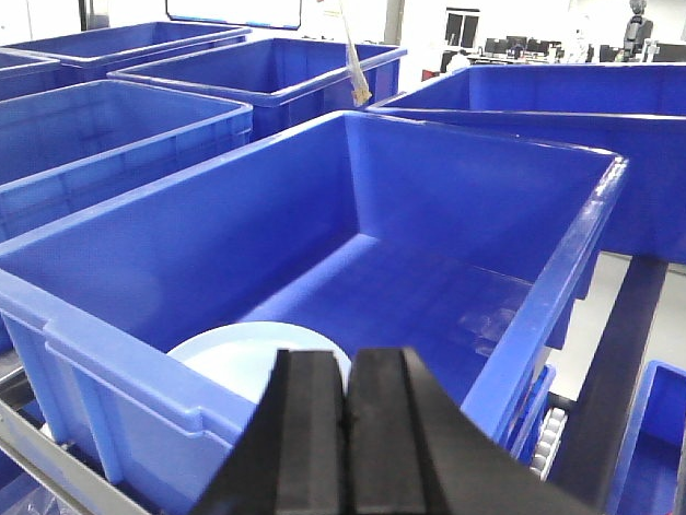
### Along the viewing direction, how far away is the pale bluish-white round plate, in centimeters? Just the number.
51.7

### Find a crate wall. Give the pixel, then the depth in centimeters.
(125, 389), 28.3 centimetres

